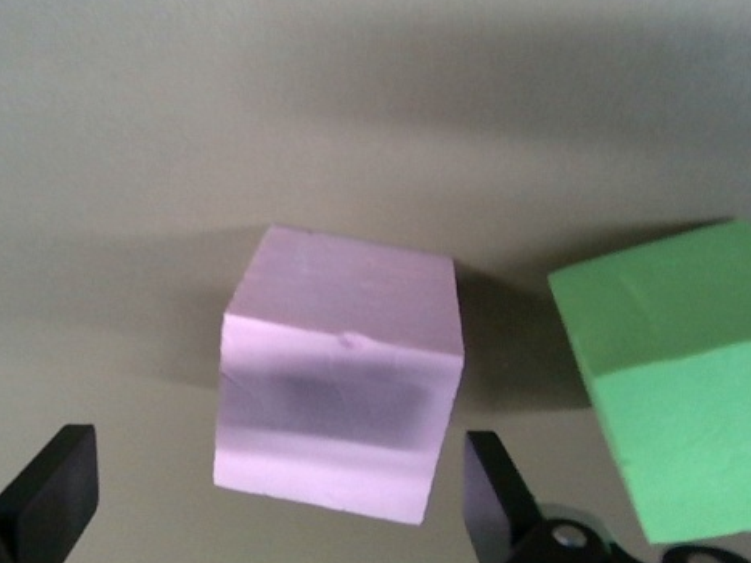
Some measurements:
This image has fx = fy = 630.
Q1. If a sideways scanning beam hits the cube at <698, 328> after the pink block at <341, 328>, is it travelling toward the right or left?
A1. Right.

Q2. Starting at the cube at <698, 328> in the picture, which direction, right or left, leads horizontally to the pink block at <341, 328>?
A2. Left.

